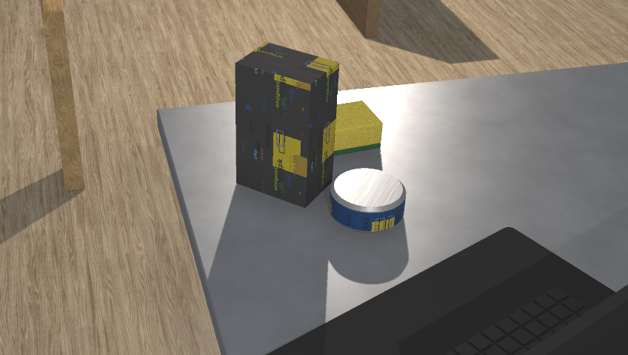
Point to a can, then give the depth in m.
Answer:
[366,200], 0.978 m

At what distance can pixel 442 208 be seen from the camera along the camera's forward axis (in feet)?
3.39

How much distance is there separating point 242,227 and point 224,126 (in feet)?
0.73

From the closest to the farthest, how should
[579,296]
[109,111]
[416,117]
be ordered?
[579,296], [416,117], [109,111]

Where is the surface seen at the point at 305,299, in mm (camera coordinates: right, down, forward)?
(-8, 122, 891)

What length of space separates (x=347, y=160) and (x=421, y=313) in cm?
29.9

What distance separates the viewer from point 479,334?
840 millimetres

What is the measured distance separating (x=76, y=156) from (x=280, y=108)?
4.964 ft

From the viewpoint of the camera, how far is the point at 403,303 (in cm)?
87.4

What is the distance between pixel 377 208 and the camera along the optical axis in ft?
3.18

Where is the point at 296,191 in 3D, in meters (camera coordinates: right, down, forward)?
(-0.020, 0.016, 1.015)

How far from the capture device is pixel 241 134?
3.332 feet

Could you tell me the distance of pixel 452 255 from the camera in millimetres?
941

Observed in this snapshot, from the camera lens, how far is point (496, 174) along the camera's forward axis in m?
1.10

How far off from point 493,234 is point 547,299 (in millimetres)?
111

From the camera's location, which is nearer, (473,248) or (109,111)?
(473,248)

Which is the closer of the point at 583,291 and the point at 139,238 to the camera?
the point at 583,291

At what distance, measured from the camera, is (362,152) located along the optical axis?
1.13 m
